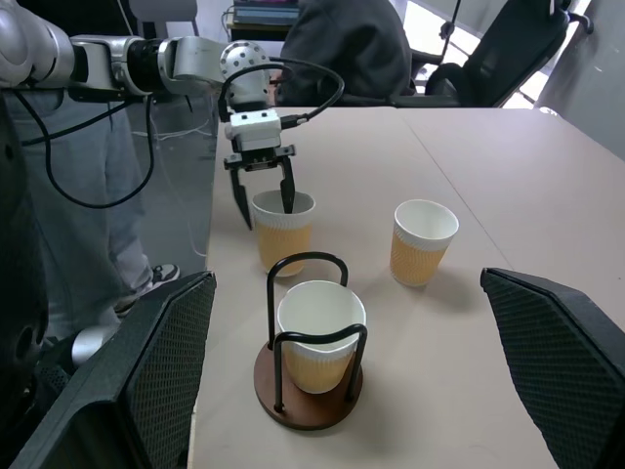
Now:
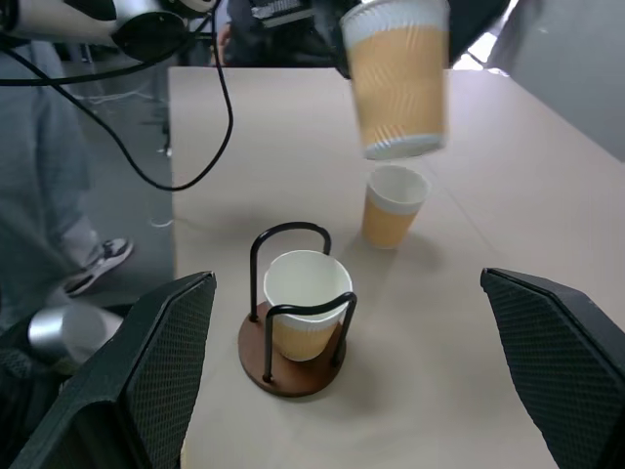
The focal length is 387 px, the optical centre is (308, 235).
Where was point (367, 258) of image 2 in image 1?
[393, 294]
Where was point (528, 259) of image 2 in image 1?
hidden
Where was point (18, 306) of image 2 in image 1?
[73, 321]
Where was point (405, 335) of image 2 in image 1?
[427, 376]
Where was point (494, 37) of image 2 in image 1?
[546, 76]
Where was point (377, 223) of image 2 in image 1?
[403, 258]
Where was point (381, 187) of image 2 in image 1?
[407, 221]
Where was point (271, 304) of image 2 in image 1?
[282, 331]
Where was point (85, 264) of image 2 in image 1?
[135, 286]
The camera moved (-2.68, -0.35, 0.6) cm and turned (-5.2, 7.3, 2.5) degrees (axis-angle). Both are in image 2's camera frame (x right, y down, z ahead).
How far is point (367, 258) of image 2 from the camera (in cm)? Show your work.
Match in image 1: (393, 294)
Lens distortion: small
Without the rotation = (393, 294) rotated by (5.2, -7.3, -2.5) degrees = (344, 255)
Shift in x = 344 - 367 = -23 px
Pixels from centre = 344 - 308 = 36 px
Depth = (focal length · move right - pixels from centre · move ahead) / shift = (387 · (-2.68) - 36 · 0.6) / (-23) = (-1037.16 - 21.6) / (-23) = -1058.76 / (-23) = 46.0 cm
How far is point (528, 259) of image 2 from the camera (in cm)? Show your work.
Match in image 1: hidden, so can't triangulate
Estimated depth ≈ 49.5 cm
